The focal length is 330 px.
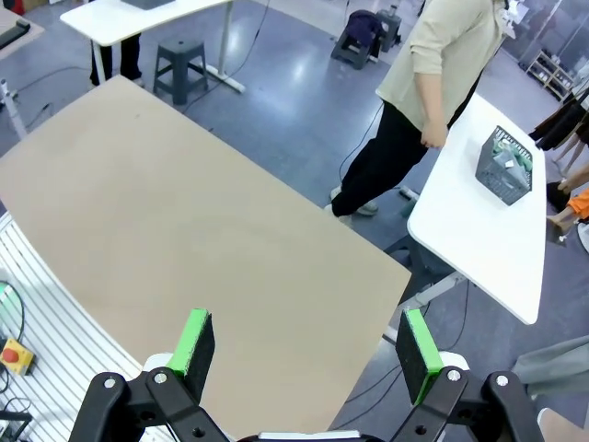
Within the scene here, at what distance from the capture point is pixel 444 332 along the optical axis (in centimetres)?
179.0

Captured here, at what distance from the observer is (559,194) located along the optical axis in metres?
2.71

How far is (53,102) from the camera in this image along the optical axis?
201.1 centimetres

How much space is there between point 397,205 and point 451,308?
0.78 meters

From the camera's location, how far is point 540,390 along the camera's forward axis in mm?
1513

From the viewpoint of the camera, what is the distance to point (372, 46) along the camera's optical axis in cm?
309.7

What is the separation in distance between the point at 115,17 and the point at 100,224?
47.43 inches

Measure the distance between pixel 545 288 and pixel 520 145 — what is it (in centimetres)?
168.4

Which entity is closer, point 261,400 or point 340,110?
point 261,400

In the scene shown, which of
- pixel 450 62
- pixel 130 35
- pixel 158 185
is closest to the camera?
pixel 158 185

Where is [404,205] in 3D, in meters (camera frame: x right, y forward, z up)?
(0.751, 2.224, 0.153)

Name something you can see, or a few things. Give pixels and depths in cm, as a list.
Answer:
- beige table (183, 221): 79.5 cm

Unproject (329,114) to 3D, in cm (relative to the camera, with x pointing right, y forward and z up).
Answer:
(26.9, 252.3, 89.3)

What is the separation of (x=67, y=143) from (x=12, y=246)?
1.201ft

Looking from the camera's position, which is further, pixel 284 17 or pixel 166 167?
pixel 284 17

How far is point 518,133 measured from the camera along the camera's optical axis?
149.6 centimetres

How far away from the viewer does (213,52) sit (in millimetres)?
2648

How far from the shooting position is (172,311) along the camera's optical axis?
681mm
